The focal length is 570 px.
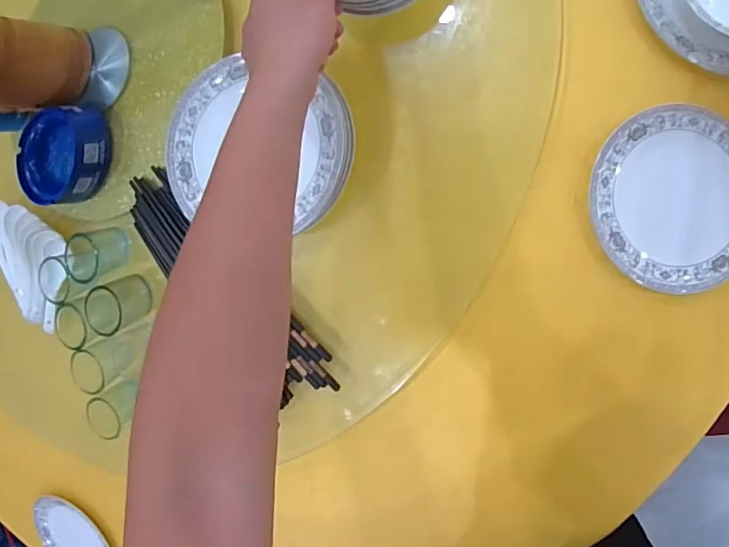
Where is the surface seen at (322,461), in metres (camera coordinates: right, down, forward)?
(-0.051, 0.203, 0.600)

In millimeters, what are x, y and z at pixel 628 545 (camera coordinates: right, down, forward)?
(293, 310, 541)

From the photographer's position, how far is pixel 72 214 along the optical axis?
2.028ft

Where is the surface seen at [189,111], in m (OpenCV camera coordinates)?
(-0.168, -0.152, 0.501)

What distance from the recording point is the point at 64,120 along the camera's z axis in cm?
52.7

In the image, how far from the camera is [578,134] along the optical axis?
479 mm

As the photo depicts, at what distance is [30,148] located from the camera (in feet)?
1.832

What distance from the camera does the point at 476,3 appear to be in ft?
1.560

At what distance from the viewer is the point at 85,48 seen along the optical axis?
0.545 m

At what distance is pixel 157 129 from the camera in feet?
1.810

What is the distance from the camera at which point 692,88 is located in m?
0.447

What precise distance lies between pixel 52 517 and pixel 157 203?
1.860 feet

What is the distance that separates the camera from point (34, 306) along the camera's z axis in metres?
0.627
